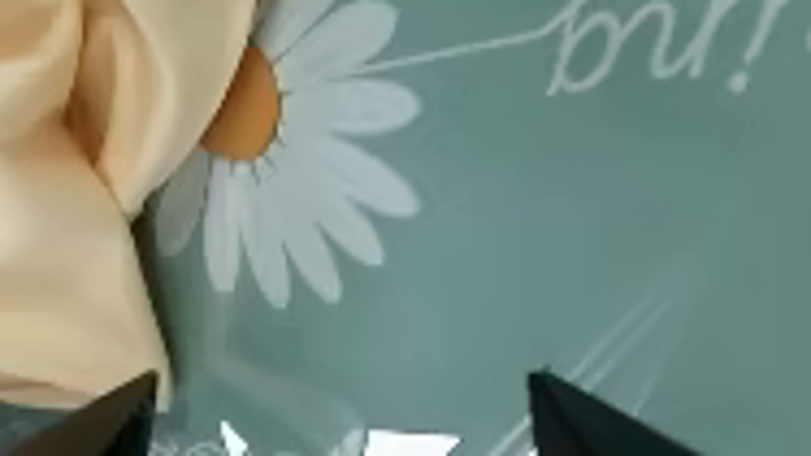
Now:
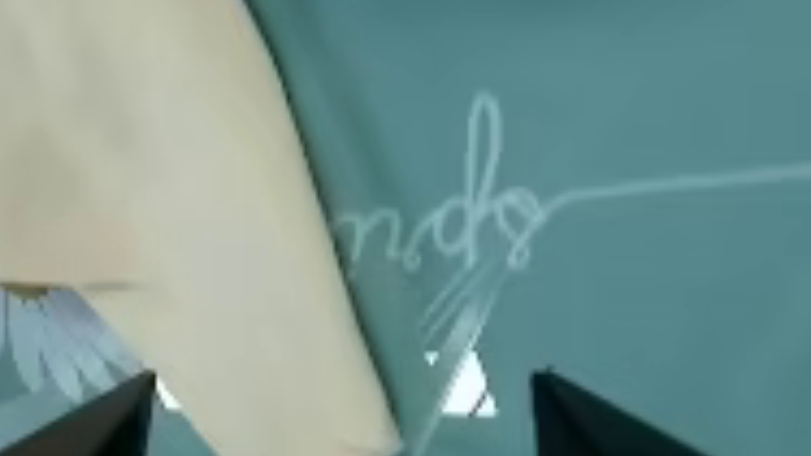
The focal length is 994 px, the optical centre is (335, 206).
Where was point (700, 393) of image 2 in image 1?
out of view
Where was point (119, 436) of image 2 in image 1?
on the gripper
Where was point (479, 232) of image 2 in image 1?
out of view
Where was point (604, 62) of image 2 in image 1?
out of view
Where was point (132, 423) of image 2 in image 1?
on the gripper
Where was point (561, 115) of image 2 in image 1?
out of view
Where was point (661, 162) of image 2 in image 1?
out of view
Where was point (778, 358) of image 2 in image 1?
out of view
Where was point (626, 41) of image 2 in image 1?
out of view
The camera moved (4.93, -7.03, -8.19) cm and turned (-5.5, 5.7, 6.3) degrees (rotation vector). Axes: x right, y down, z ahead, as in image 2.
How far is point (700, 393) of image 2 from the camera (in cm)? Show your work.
Match in image 1: out of view, so can't triangulate
Estimated depth ≈ 24.0 cm
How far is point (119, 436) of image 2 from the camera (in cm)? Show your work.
Match in image 1: it moves with the camera, so can't triangulate
Estimated depth ≈ 17.0 cm
